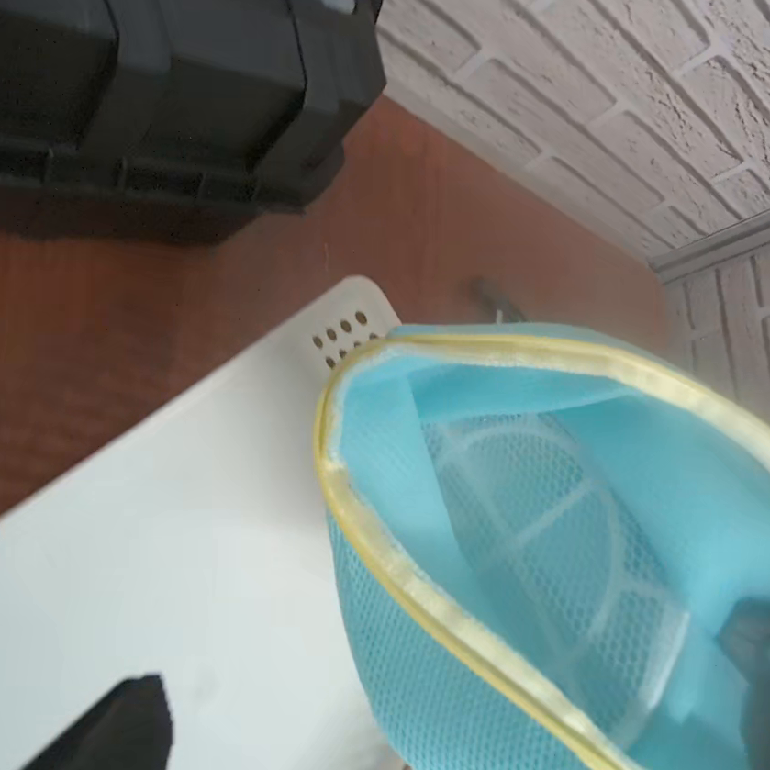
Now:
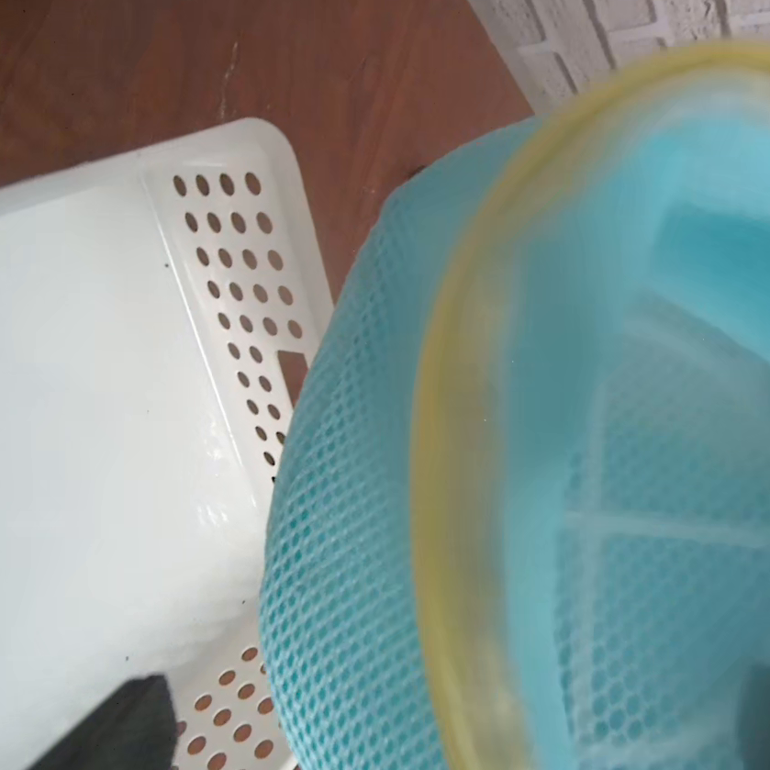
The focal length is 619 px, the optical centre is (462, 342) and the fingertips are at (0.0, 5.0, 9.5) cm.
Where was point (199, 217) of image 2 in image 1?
[334, 356]
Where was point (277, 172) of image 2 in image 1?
[373, 304]
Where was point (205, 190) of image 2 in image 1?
[333, 336]
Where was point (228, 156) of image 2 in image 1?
[341, 308]
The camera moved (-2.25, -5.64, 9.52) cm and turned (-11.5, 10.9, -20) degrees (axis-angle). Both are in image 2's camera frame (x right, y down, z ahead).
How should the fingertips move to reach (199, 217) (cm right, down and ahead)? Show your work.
Match in image 1: (334, 356)
Lens distortion: small, but non-square pixels can throw off triangulation
Estimated depth ≈ 26.4 cm
Right of the camera ≈ -11.2 cm
Down from the camera ≈ -5.0 cm
Offset = (right, down, depth) − fingertips = (-11.2, -5.0, 26.4) − (0.0, 5.0, 9.5) = (-11.2, -10.0, 16.9) cm
Between the fingers? no
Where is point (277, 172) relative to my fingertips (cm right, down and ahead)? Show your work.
Match in image 1: (373, 304)
Lens distortion: small, but non-square pixels can throw off triangulation
Estimated depth ≈ 23.7 cm
Right of the camera ≈ -7.1 cm
Down from the camera ≈ -6.1 cm
Offset = (right, down, depth) − fingertips = (-7.1, -6.1, 23.7) − (0.0, 5.0, 9.5) = (-7.1, -11.1, 14.2) cm
Between the fingers? no
